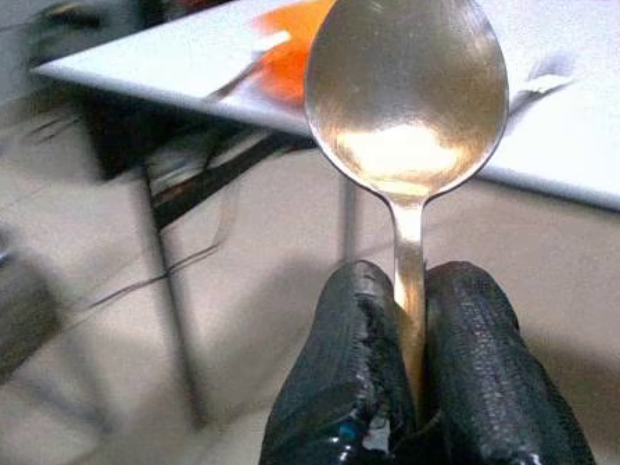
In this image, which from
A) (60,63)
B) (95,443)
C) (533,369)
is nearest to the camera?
(533,369)

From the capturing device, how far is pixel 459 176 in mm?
115

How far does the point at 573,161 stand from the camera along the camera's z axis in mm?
446

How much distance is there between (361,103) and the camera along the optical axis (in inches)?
4.70

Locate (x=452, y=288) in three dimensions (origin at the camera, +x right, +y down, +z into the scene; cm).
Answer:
(2.2, 0.9, 8.6)

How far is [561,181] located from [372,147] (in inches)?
13.80

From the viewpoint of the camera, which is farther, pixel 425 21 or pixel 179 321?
pixel 179 321

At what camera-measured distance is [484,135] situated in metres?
0.12

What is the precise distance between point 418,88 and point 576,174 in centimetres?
36.5

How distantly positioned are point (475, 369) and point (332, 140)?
0.07 meters

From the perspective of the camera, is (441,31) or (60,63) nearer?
(441,31)

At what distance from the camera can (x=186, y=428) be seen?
0.99 meters

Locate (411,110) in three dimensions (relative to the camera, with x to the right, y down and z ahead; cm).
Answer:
(2.2, -2.6, 11.7)

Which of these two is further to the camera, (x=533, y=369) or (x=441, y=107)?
(x=441, y=107)

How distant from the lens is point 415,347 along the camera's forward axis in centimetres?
8.0

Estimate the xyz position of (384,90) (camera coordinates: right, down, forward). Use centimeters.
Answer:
(1.6, -3.0, 11.8)

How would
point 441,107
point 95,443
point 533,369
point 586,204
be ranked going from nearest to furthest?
point 533,369
point 441,107
point 586,204
point 95,443

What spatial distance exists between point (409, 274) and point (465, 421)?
37mm

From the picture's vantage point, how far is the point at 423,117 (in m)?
0.12

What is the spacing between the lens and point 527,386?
0.204 ft

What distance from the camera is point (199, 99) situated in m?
0.56
